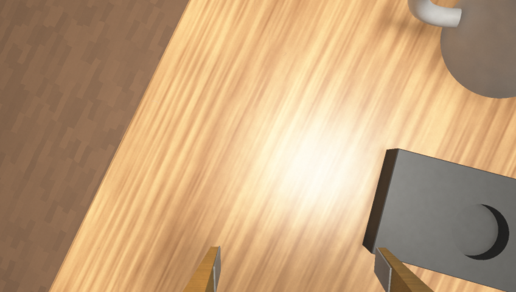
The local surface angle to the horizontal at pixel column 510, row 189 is 0 deg.
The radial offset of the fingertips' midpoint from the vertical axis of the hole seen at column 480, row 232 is 96 mm.
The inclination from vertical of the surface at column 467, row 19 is 2 deg.
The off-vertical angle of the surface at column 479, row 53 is 2 deg.
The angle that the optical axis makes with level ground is 86 deg.
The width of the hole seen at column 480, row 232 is 29 mm.
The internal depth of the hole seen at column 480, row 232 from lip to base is 9 mm.
